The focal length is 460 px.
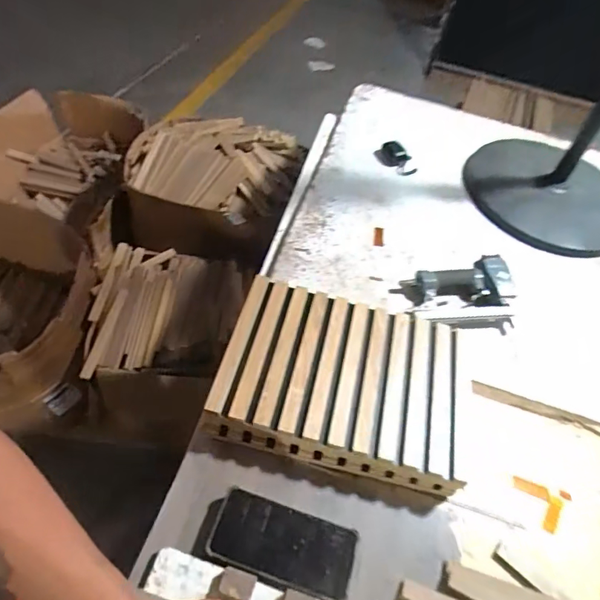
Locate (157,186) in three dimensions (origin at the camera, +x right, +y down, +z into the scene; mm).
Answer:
(-384, -306, 1237)

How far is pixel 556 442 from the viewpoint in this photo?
2.233 feet

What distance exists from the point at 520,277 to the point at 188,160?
881 mm

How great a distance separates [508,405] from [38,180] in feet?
5.245

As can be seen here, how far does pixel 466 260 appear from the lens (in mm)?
869

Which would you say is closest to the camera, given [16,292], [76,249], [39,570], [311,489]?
[39,570]

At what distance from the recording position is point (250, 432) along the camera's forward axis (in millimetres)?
595

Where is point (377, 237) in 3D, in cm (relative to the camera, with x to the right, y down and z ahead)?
(14.8, -11.9, 87.6)

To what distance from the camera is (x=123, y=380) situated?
3.549 ft

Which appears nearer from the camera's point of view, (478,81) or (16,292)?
(16,292)

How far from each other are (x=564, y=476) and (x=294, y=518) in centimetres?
40.0

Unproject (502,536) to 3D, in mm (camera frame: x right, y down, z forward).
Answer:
(263, 307, 594)

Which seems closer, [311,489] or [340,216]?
[311,489]

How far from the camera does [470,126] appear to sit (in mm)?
1199

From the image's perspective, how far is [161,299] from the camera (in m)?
1.159

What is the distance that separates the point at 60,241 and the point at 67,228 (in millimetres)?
75

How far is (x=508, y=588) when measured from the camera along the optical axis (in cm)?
54.0

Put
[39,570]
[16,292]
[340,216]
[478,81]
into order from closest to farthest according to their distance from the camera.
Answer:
1. [39,570]
2. [340,216]
3. [16,292]
4. [478,81]

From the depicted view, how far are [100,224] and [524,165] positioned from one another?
3.554 feet

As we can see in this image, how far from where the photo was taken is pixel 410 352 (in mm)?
675

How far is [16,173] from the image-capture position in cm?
156.0

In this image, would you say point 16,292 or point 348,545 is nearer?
point 348,545

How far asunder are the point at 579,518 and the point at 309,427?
1.298 ft
